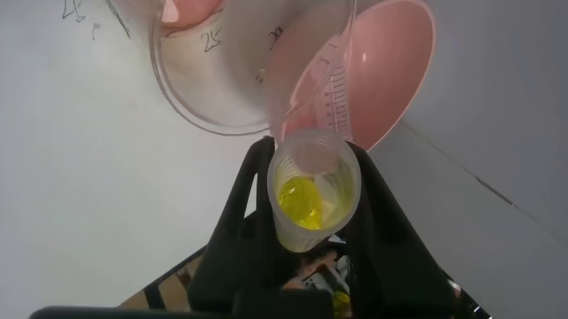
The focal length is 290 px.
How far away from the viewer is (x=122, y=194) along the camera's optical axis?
24.2 cm

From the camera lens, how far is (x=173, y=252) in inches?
13.45

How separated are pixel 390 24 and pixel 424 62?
44 millimetres

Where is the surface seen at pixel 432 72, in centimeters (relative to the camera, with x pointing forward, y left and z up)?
(32.2, -17.0, 10.2)

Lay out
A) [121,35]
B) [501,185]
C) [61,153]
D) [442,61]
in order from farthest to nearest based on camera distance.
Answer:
1. [501,185]
2. [442,61]
3. [61,153]
4. [121,35]

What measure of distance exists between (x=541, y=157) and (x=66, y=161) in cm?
40.1

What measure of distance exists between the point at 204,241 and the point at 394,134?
0.33 m

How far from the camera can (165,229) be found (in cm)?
30.4

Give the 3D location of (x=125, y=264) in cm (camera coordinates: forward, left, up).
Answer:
(30.5, 16.7, -10.9)

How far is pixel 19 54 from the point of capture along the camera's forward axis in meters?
0.15

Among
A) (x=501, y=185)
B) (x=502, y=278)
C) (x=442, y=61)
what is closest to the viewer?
(x=442, y=61)

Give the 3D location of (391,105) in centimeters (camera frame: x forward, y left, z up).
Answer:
(27.2, -10.4, 5.4)

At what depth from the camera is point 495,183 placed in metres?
0.34

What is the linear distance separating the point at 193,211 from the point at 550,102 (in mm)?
343

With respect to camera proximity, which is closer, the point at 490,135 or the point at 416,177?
the point at 490,135

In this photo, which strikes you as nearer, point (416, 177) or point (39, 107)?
point (39, 107)

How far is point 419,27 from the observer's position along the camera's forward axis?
0.22m

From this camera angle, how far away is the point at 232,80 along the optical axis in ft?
0.75

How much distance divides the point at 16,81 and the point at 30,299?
220 millimetres

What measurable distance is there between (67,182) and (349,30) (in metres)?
0.22

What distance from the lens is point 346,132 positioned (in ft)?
0.90

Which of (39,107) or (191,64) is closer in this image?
(39,107)

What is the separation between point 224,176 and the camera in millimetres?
303
